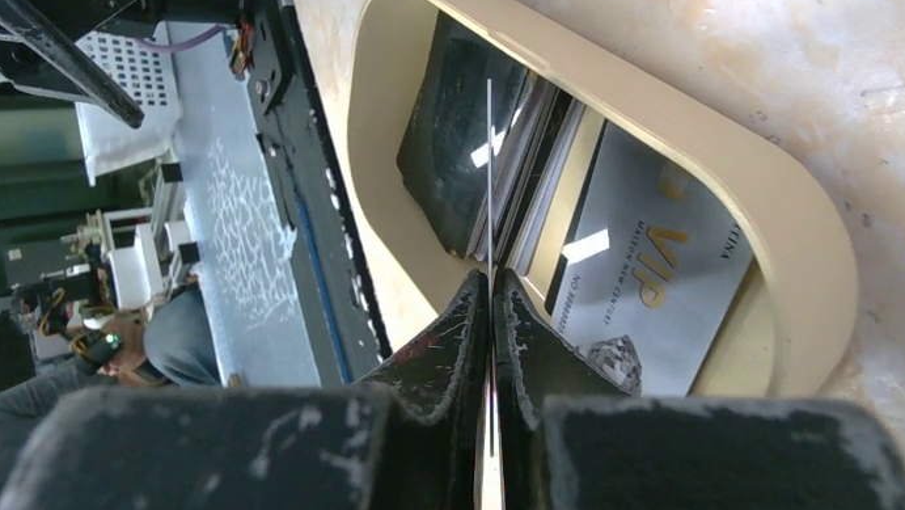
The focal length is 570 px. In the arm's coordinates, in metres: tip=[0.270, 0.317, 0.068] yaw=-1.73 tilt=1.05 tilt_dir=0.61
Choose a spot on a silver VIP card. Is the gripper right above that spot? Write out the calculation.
Silver VIP card: at (647, 277)
Going straight down, the gripper lands at: (601, 251)
Offset right in the image ≈ 0.018 m
Offset up in the image ≈ -0.003 m
Image right, in the arm's axes = (cos(yaw), sin(yaw)) = (cos(-1.73), sin(-1.73)) = (-0.159, -0.987)
Image up, in the arm's axes = (-sin(yaw), cos(yaw)) = (0.987, -0.159)
Move = offset right × image right + offset up × image up = 0.018 × (-0.159, -0.987) + (-0.003) × (0.987, -0.159) = (-0.006, -0.017) m
New position = tip + move = (0.270, 0.317) + (-0.006, -0.017) = (0.264, 0.300) m
Length of the move = √((-0.006)² + (-0.017)²) = 0.018 m
Lined up (within 0.02 m)? 0.018 < 0.02, so yes
